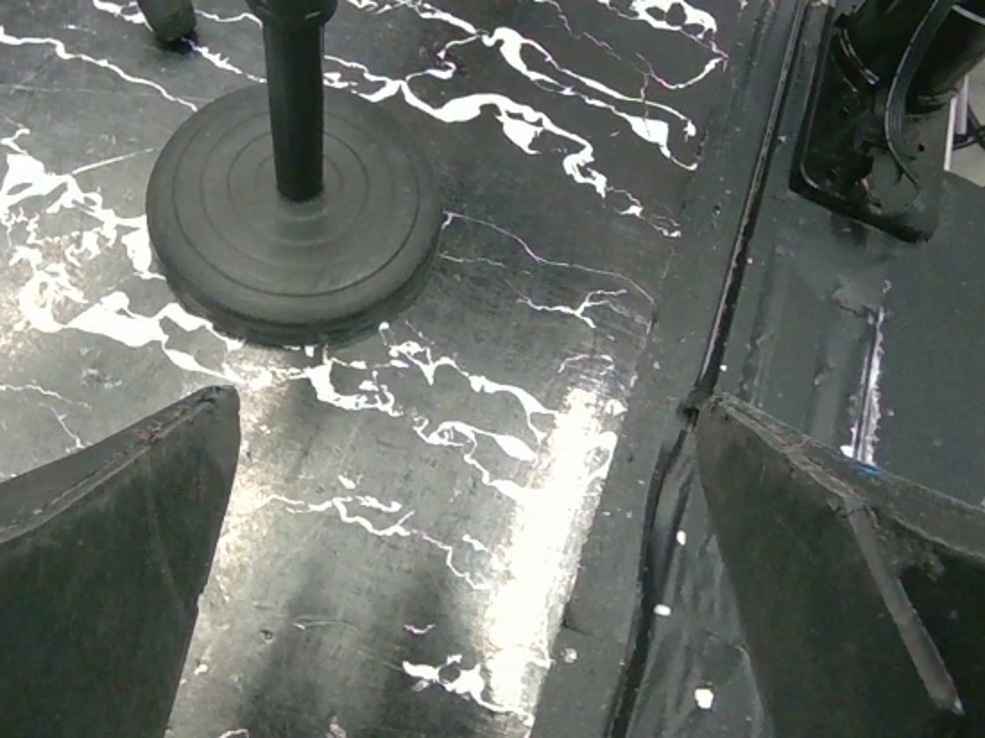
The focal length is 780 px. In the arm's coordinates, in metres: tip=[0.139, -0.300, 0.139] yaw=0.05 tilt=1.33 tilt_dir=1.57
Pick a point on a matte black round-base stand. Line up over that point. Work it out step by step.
Matte black round-base stand: pixel (294, 214)
Where the gripper would land: (399, 529)
Offset right in the picture ≈ -0.045 m
Offset up in the picture ≈ 0.104 m
Picture right, in the arm's axes = (cos(yaw), sin(yaw)) = (cos(0.05), sin(0.05)) = (0.999, 0.050)
Picture up, in the arm's axes = (-sin(yaw), cos(yaw)) = (-0.050, 0.999)
Move = offset right × picture right + offset up × picture up = -0.045 × (0.999, 0.050) + 0.104 × (-0.050, 0.999) = (-0.050, 0.102) m
Target = tip + move = (0.139, -0.300) + (-0.050, 0.102) = (0.089, -0.198) m
Length of the move = √((-0.050)² + 0.102²) = 0.114 m
Lined up already (within 0.02 m)? 0.114 ≥ 0.02, so no
